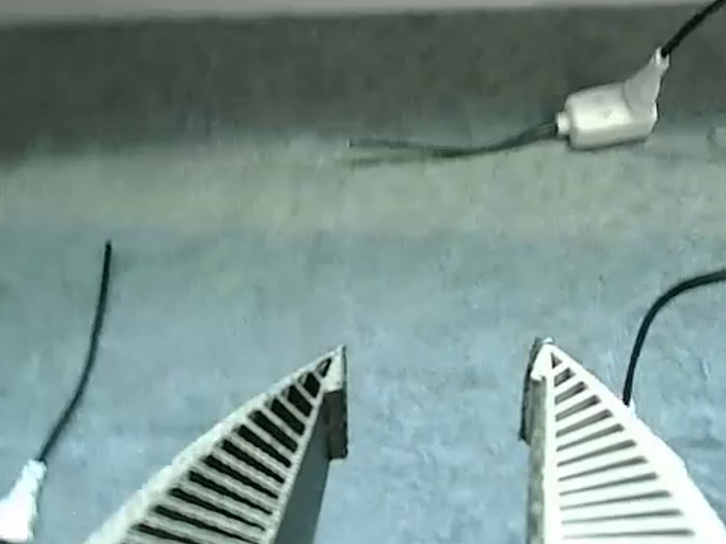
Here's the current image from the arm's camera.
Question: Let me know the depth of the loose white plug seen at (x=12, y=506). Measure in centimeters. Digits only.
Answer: 42.5

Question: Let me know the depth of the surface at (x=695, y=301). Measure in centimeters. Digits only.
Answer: 38.6

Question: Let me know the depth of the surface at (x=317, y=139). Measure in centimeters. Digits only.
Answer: 51.4

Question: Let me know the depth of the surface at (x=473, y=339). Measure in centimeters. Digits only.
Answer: 41.0

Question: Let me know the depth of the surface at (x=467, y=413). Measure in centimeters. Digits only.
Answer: 38.9

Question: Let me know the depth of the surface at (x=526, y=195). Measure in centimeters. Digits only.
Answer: 44.8

